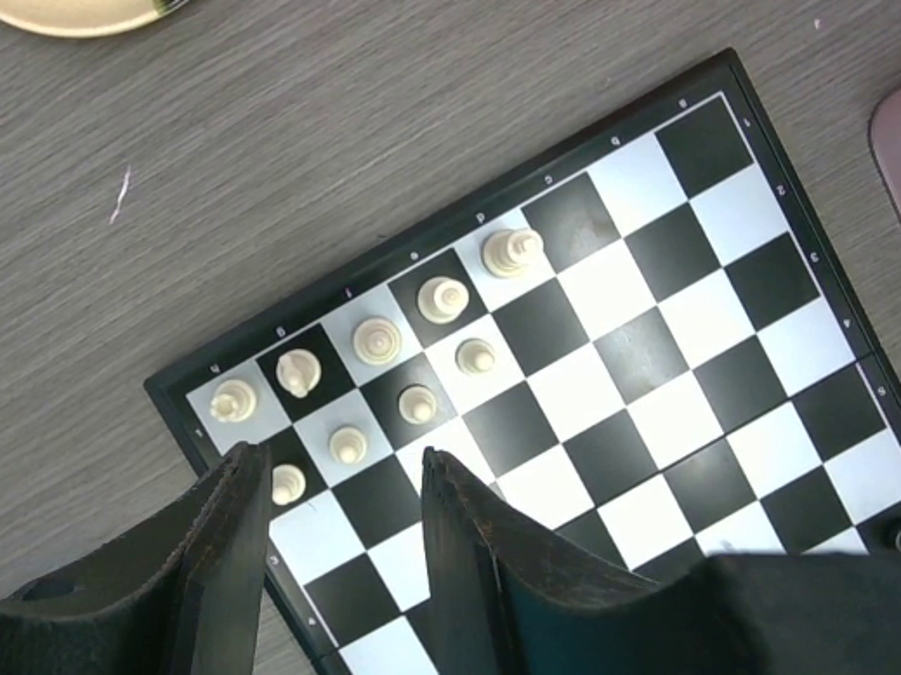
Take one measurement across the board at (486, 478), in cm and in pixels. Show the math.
True size ~ 27.7 cm
Endpoints: (274, 598), (844, 277)
Size in pixels = sqrt((844 - 274)**2 + (598 - 277)**2) = 654 px
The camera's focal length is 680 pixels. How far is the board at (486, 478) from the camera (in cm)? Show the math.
Depth = focal length * true size / size in pixels = 680 * 27.7 / 654 = 28.8 cm
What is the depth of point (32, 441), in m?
0.303
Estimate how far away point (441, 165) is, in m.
0.294
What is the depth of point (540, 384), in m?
0.285
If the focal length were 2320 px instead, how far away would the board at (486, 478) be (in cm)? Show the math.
Depth = focal length * true size / size in pixels = 2320 * 27.7 / 654 = 98.3 cm
